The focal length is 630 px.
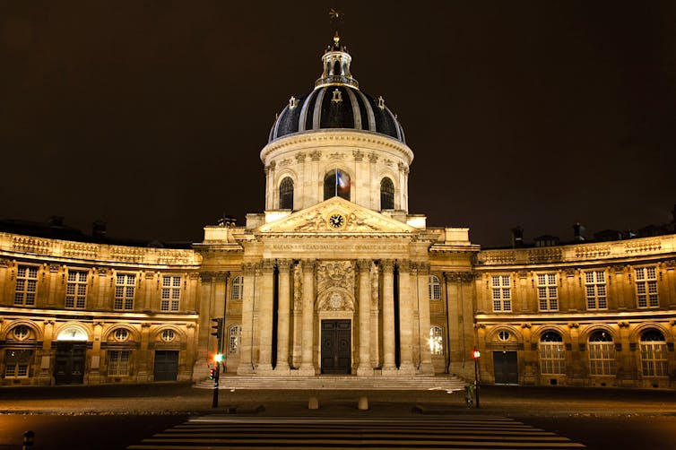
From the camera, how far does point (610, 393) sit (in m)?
37.8

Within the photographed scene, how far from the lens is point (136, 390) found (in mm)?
39438

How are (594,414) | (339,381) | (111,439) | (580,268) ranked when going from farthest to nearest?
(580,268) → (339,381) → (594,414) → (111,439)

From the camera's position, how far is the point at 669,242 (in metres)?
44.5

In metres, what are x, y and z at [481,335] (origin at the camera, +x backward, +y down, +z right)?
(-50.50, 8.94, 11.55)

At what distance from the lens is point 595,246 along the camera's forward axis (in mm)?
47938

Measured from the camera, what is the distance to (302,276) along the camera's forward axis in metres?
44.4

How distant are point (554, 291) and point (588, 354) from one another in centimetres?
532

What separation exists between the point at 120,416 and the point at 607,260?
3717 centimetres

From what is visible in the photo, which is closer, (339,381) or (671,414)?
(671,414)

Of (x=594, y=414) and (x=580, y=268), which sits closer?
(x=594, y=414)

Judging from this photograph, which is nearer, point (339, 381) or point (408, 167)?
point (339, 381)

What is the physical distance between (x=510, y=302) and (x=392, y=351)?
13.0 m

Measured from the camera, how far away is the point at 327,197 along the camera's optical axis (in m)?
51.4

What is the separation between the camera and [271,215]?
50.2 m

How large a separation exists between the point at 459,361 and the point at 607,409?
69.1 feet

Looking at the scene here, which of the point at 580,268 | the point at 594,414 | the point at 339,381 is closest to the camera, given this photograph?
the point at 594,414

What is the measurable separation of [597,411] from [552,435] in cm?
801

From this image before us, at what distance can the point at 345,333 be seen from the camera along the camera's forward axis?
44.5 meters

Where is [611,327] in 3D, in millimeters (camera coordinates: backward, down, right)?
(-46500, 7632, 20363)

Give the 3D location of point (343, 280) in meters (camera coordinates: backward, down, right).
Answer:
(-44.94, 3.96, 0.42)

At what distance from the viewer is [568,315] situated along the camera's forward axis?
158 feet

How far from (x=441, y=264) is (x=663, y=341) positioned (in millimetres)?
16549
